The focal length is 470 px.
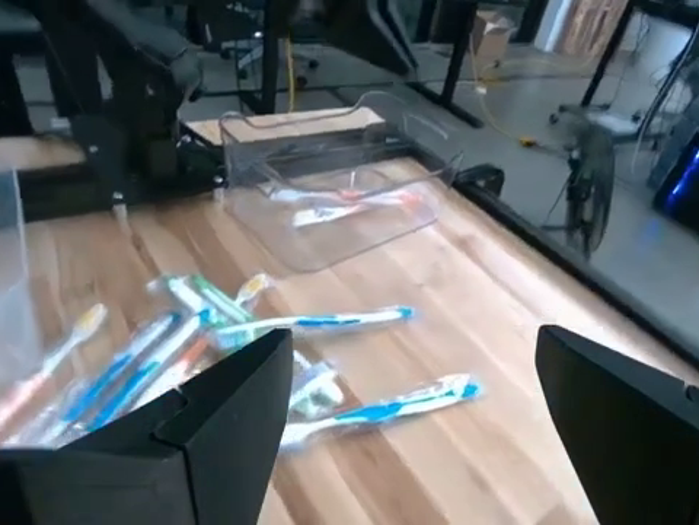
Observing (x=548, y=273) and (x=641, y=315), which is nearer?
(x=641, y=315)

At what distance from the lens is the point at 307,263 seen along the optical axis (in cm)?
49.7

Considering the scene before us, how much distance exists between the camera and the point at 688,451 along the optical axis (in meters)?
0.060

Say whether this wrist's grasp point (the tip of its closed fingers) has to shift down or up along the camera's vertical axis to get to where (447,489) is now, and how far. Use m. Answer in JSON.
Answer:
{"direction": "down", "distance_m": 0.140}

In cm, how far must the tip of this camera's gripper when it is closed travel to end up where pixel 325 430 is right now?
26.5

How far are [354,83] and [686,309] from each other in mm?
2519

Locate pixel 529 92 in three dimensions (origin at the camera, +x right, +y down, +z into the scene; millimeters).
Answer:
(1529, -1439, 3903)

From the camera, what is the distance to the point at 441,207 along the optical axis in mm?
627

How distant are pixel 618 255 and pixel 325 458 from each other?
8.007 feet

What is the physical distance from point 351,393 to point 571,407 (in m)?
0.303

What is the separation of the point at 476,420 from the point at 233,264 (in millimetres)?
271

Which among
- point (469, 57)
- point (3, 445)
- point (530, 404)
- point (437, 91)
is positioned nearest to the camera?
point (3, 445)

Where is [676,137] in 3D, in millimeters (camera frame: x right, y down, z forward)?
(2000, -762, 2743)

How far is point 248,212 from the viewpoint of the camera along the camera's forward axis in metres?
0.547

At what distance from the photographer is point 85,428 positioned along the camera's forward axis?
323mm

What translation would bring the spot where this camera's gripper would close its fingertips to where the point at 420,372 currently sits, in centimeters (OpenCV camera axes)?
(4.4, 7.6, 29.6)

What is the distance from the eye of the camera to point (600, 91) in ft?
12.223

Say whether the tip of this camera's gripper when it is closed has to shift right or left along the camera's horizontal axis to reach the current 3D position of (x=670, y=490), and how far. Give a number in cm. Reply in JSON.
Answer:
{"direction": "right", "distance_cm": 2.8}

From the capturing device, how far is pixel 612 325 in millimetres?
489

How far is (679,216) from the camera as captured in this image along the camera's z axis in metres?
2.620

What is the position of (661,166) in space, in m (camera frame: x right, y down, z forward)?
(1.991, -0.608, 2.866)

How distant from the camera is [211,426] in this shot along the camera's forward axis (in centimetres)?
6.6

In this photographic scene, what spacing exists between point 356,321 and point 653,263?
96.81 inches

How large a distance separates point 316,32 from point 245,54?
2910 mm

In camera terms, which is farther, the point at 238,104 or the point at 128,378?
the point at 238,104

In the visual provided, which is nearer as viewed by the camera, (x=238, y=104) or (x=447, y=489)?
(x=447, y=489)

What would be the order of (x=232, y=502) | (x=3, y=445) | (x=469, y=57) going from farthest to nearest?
(x=469, y=57) → (x=3, y=445) → (x=232, y=502)
